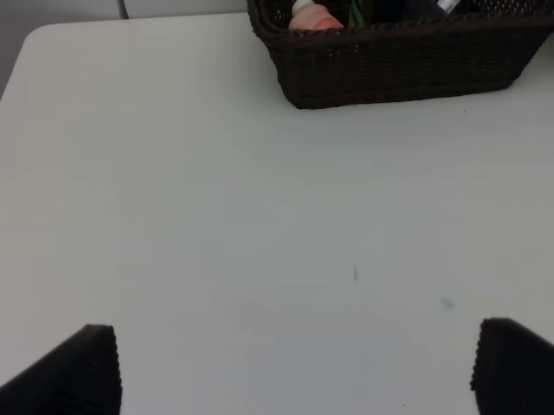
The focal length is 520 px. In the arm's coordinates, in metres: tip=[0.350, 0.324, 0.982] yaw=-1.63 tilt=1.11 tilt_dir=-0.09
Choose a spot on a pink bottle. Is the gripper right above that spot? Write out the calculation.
Pink bottle: at (312, 17)
Spot straight below the gripper: below the picture
Error right in the picture ≈ 0.037 m
Error up in the picture ≈ 0.394 m
Picture right, in the arm's axes = (cos(yaw), sin(yaw)) = (cos(-1.63), sin(-1.63)) = (-0.059, -0.998)
Picture up, in the arm's axes = (-sin(yaw), cos(yaw)) = (0.998, -0.059)
Move = error right · picture right + error up · picture up = 0.037 · (-0.059, -0.998) + 0.394 · (0.998, -0.059) = (0.391, -0.060) m
Goal = tip + move = (0.350, 0.324) + (0.391, -0.060) = (0.741, 0.264) m
Length of the move = √(0.391² + (-0.060)²) = 0.396 m
Lined up (within 0.02 m)? 0.396 ≥ 0.02, so no
